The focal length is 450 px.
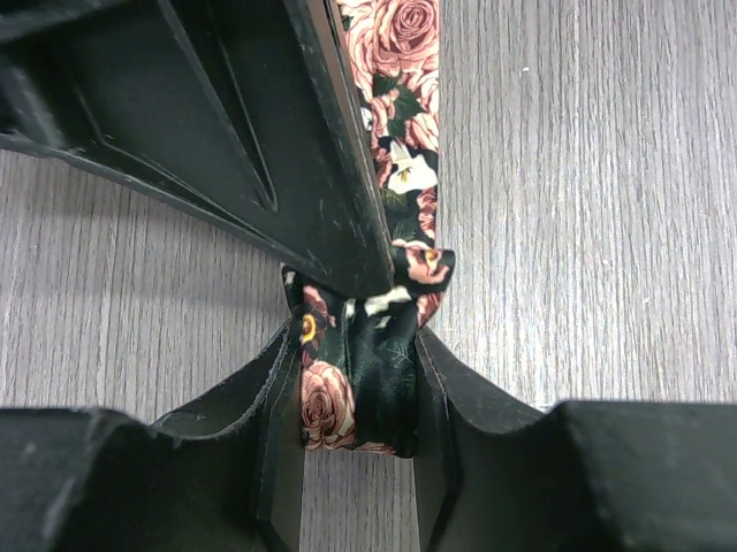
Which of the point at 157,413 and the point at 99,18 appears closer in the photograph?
the point at 99,18

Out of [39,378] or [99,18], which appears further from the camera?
[39,378]

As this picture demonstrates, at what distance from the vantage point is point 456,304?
0.504 ft

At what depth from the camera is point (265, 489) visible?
0.078 m

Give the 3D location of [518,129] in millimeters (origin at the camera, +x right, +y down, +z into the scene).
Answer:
(53, -53, 160)

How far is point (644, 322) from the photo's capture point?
150 millimetres

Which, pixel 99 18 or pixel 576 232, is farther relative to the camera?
pixel 576 232

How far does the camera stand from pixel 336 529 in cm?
14.6

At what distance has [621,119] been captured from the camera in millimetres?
159

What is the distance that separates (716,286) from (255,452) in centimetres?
15.9

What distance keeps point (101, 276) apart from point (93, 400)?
0.043 m

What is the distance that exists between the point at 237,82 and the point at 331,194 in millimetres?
29

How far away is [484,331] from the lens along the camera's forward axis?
152 mm

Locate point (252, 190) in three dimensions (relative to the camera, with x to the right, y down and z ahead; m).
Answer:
(-0.026, -0.020, 0.100)

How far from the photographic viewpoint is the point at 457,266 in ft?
0.510

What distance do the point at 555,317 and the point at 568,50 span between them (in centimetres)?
9.8

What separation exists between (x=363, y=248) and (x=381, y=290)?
0.56 inches

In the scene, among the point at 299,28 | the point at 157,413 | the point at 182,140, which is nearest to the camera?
the point at 299,28

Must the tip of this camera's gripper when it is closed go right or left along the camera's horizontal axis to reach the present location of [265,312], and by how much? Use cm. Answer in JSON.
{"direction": "left", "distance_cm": 3.3}

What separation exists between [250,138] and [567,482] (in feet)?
0.270

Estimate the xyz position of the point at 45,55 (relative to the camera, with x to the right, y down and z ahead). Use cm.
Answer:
(-6.2, -4.3, 8.6)

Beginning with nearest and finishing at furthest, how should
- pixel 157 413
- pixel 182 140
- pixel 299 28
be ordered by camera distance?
pixel 299 28 < pixel 182 140 < pixel 157 413

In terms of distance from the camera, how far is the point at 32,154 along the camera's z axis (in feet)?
0.298

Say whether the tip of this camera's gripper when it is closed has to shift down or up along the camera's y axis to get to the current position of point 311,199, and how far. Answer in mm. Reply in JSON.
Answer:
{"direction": "up", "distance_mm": 36}

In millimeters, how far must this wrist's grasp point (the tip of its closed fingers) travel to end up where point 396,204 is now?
45

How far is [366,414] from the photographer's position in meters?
0.119

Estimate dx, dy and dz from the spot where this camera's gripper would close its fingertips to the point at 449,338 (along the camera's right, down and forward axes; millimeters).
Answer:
(30, 2, 3)
